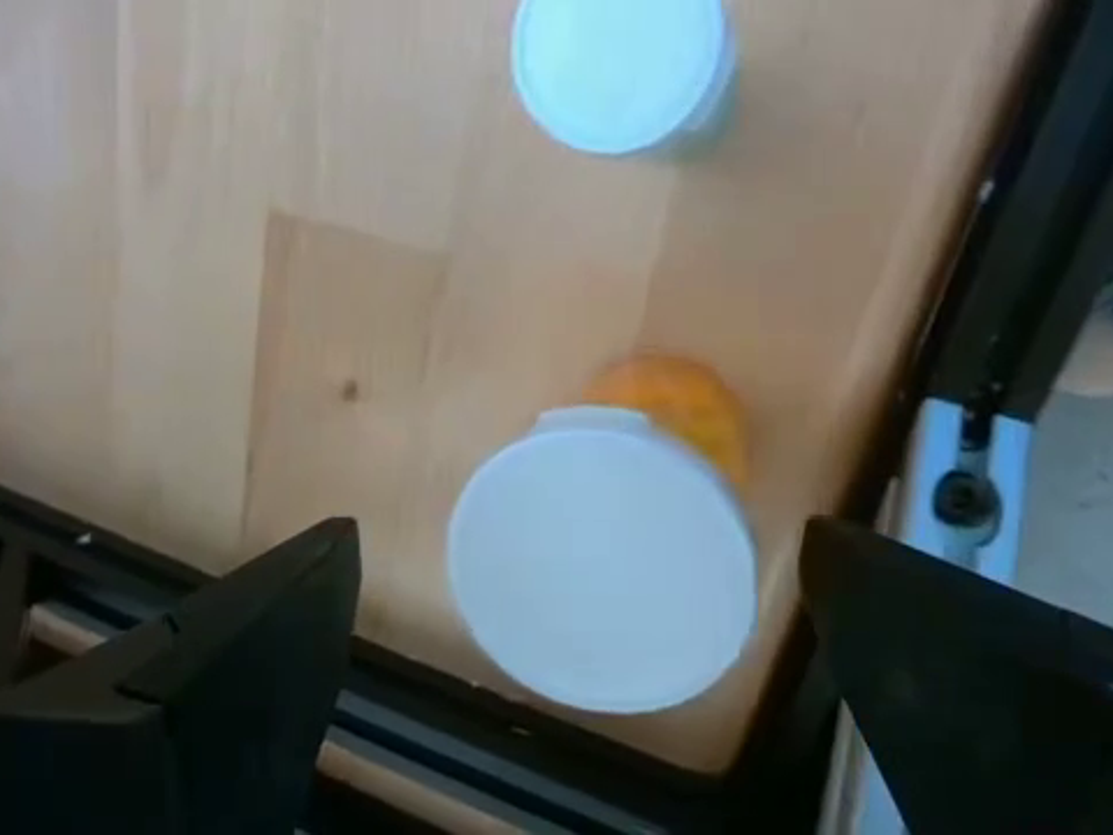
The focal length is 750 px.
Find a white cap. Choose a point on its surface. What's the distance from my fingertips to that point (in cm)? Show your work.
Where the fingertips would meet: pixel (574, 556), depth ≈ 11.0 cm
White cap: pixel (599, 536), depth ≈ 10.4 cm
Forward = object depth - fingertip depth = 10.4 - 11.0 = -0.6 cm
Right of the fingertips ≈ 0.3 cm
Down from the fingertips ≈ -0.4 cm
Distance = √(forward² + right² + down²) = √((-0.6)² + 0.3² + (-0.4)²) = 0.8 cm
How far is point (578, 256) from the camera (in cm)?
16.3
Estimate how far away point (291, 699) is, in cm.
8.4
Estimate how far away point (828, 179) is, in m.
0.14
